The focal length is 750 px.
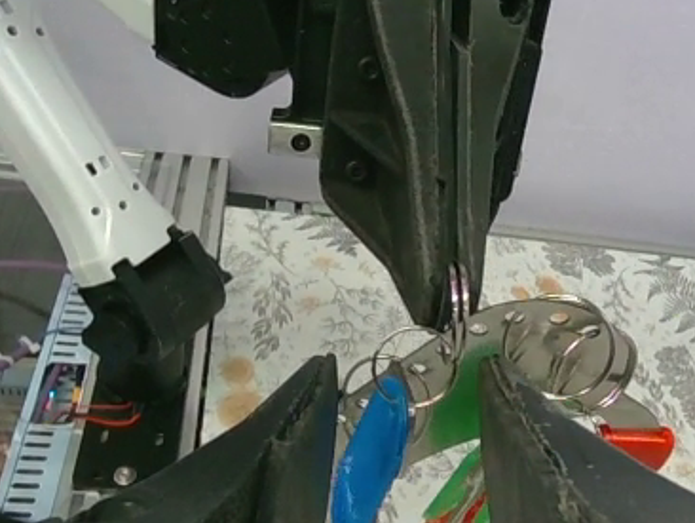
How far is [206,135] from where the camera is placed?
817mm

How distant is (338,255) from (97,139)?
0.323 meters

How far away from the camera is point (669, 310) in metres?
0.793

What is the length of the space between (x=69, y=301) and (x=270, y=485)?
0.618 meters

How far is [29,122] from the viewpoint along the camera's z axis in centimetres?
46.2

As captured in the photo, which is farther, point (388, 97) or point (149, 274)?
point (149, 274)

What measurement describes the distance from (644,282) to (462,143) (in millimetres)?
725

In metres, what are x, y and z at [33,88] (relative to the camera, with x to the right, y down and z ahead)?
(-0.186, -0.103, 0.461)

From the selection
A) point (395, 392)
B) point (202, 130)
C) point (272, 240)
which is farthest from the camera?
point (202, 130)

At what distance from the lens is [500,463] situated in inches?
4.29

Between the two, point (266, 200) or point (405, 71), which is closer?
point (405, 71)

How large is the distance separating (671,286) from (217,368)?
0.519 meters

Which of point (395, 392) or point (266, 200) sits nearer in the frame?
point (395, 392)

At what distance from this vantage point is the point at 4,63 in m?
0.452

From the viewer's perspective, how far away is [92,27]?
2.396ft

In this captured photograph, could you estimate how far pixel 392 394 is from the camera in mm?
159

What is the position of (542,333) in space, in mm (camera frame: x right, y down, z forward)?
(42, 16, 157)

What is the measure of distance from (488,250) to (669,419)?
25.7 centimetres

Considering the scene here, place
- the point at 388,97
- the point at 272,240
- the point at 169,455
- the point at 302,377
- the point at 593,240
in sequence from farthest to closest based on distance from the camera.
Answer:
the point at 593,240
the point at 272,240
the point at 169,455
the point at 388,97
the point at 302,377

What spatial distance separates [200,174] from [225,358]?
24.9 centimetres

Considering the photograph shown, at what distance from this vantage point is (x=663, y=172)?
0.862m

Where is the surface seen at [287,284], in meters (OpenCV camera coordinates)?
(-0.056, 0.022, 0.722)

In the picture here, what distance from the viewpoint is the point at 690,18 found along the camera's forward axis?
0.725 meters
